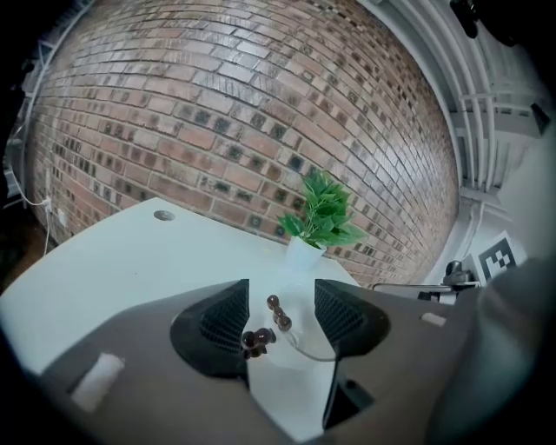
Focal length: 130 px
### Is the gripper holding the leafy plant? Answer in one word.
No

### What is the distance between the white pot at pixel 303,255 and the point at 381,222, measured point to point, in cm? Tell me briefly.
About 56.4 cm, straight-line.

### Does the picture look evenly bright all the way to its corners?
No, the corners are dark while the middle is bright.

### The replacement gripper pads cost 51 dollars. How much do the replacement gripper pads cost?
The replacement gripper pads cost 51 dollars.

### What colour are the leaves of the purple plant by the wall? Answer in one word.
Green

